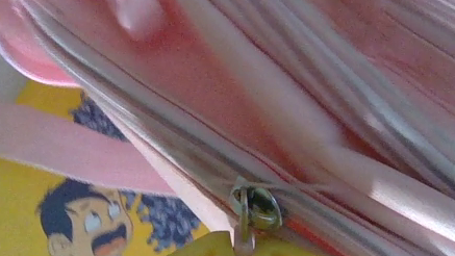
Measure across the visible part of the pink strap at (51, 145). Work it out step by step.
Actual span ~ 2.6 cm
Edge pixels: (45, 169), (59, 118)
Apparent span = sqrt((59 - 45)**2 + (169 - 118)**2) = 53 px
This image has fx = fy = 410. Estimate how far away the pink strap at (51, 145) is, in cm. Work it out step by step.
Distance from the camera = focal length * actual span / apparent span = 410 * 2.6 / 53 = 20.1 cm
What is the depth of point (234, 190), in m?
0.091
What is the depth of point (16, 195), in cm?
18.3
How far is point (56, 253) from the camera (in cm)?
18.4
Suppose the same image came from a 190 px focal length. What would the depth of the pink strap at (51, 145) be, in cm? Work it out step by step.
Distance from the camera = focal length * actual span / apparent span = 190 * 2.6 / 53 = 9.3 cm
